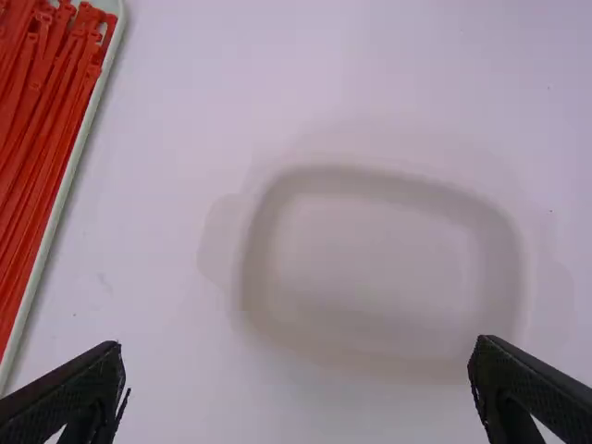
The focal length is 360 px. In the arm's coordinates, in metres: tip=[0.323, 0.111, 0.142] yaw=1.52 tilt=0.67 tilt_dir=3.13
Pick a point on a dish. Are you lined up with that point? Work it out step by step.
Dish: pixel (370, 264)
Where the gripper would land if it went straight down: (309, 325)
Offset right in the picture ≈ 0.047 m
Offset up in the picture ≈ 0.044 m
Picture right, in the arm's axes = (cos(yaw), sin(yaw)) = (cos(1.52), sin(1.52)) = (0.051, 0.999)
Picture up, in the arm's axes = (-sin(yaw), cos(yaw)) = (-0.999, 0.051)
Move = offset right * picture right + offset up * picture up = 0.047 * (0.051, 0.999) + 0.044 * (-0.999, 0.051) = (-0.042, 0.049) m
New position = tip + move = (0.323, 0.111) + (-0.042, 0.049) = (0.281, 0.160) m
Length of the move = sqrt((-0.042)^2 + 0.049^2) = 0.065 m
Lined up (within 0.02 m)? 0.065 >= 0.02, so no
